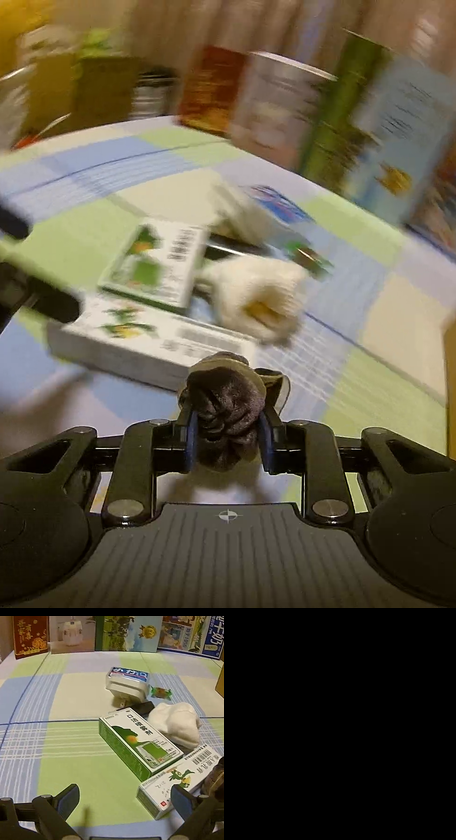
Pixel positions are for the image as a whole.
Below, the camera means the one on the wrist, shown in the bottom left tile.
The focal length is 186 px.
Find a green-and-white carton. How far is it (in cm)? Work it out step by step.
Location: (139, 740)
Opposite edges: (119, 756), (152, 727)
Span in pixels = sqrt((152 - 119)^2 + (756 - 727)^2) = 44 px
True span: about 6.0 cm
Depth = focal length * true span / span in pixels = 186 * 6.0 / 44 = 25.4 cm
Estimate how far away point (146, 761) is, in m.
0.207
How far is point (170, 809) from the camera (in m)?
0.188
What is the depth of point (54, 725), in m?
0.275
